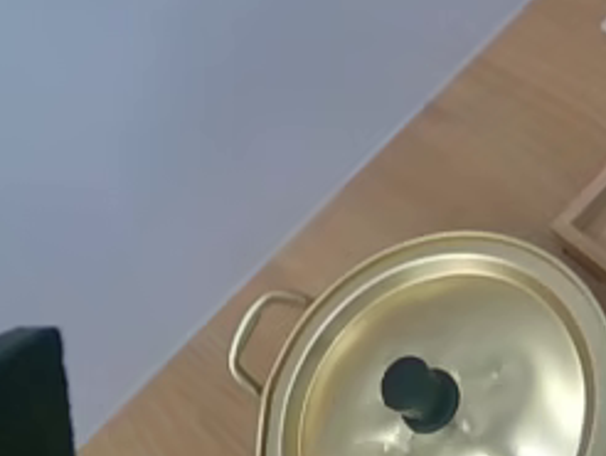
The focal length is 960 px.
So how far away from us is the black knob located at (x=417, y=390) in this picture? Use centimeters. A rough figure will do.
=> Its depth is about 39 cm.
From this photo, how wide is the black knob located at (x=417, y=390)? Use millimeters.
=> It's about 34 mm across.
